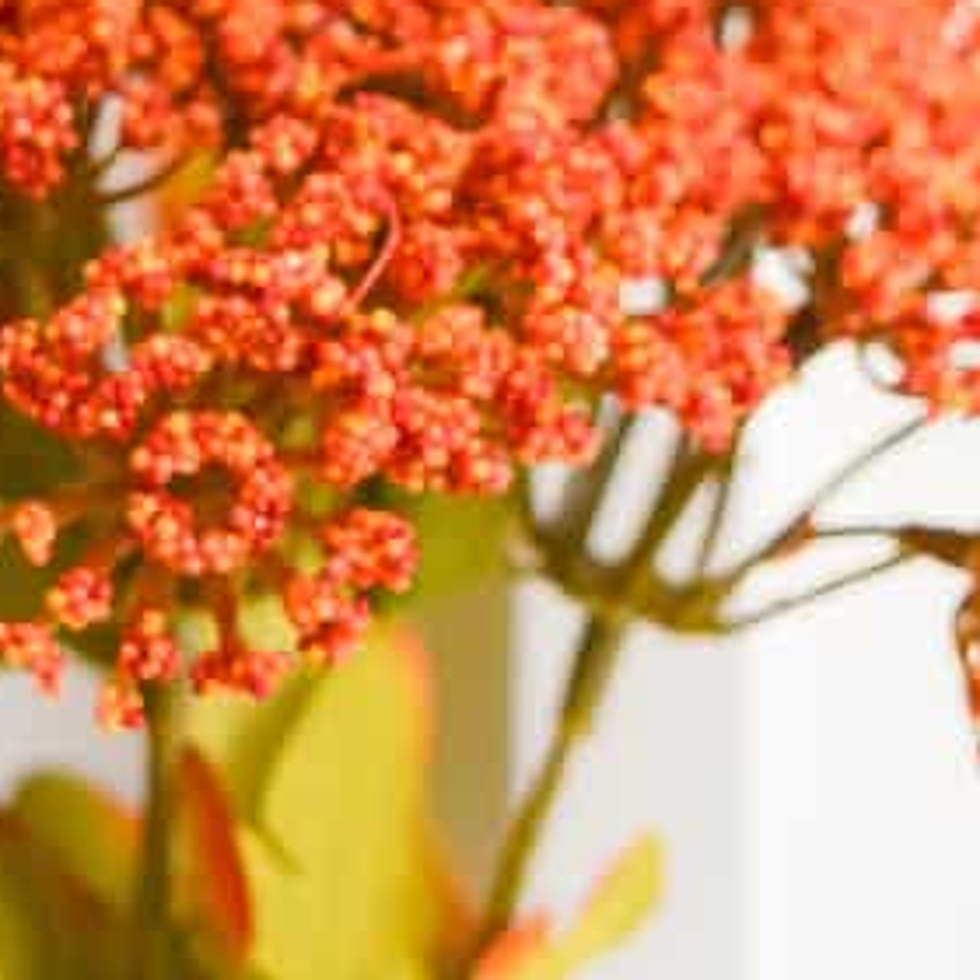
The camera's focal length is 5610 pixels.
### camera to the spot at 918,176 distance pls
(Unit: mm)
352

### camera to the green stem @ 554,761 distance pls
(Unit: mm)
388

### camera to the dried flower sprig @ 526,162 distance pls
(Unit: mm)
340

